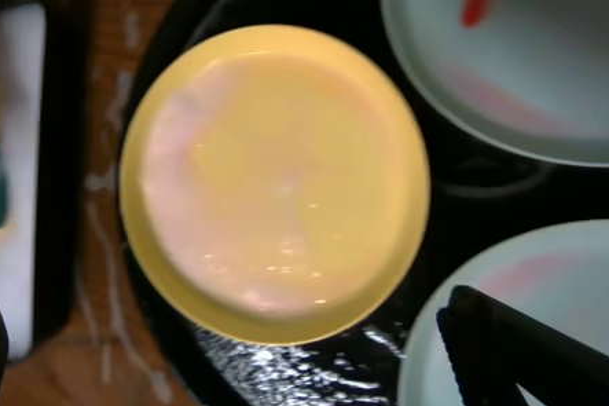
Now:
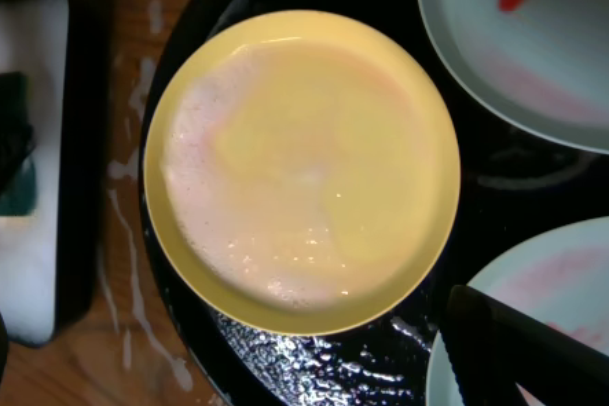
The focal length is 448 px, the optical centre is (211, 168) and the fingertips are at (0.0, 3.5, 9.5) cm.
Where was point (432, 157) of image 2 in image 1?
[401, 167]
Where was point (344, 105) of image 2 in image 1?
[316, 116]
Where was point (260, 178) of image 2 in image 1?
[236, 189]
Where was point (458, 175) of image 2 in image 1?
[427, 184]
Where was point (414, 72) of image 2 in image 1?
[382, 84]
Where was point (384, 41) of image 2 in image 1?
[353, 54]
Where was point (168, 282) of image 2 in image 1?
[147, 295]
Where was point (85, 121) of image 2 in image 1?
[62, 134]
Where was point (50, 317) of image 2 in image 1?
[27, 331]
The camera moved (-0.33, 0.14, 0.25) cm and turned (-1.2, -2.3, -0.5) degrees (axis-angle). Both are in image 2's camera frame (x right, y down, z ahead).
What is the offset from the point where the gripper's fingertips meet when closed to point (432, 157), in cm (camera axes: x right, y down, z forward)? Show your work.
Same point in image 1: (401, 167)
Lens distortion: small
With the camera's turn undone = (401, 167) rotated by (1.2, 2.3, 0.5) degrees = (423, 159)
Shift in x = 423 - 432 = -9 px, too small to triangulate
Estimated depth ~ 22.7 cm
Right of the camera = (x - centre x) * depth / focal length = (432 - 211) * 22.7 / 448 = 11.2 cm
Down from the camera = (y - centre y) * depth / focal length = (157 - 168) * 22.7 / 448 = -0.6 cm
From the fingertips = (right, down, depth) - fingertips = (11.2, -0.6, 22.7) - (0.0, 3.5, 9.5) = (11.2, -4.1, 13.2) cm
If I closed now, would that point be between the fingertips? no
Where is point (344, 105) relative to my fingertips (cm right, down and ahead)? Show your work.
Same point in image 1: (316, 116)
Lens distortion: small
With the camera's turn undone = (316, 116) rotated by (1.2, 2.3, 0.5) degrees = (336, 107)
Shift in x = 336 - 344 = -8 px, too small to triangulate
Estimated depth ~ 25.3 cm
Right of the camera = (x - centre x) * depth / focal length = (344 - 211) * 25.3 / 448 = 7.5 cm
Down from the camera = (y - centre y) * depth / focal length = (105 - 168) * 25.3 / 448 = -3.6 cm
From the fingertips = (right, down, depth) - fingertips = (7.5, -3.6, 25.3) - (0.0, 3.5, 9.5) = (7.5, -7.1, 15.8) cm
If I closed now, would that point be between the fingertips? no
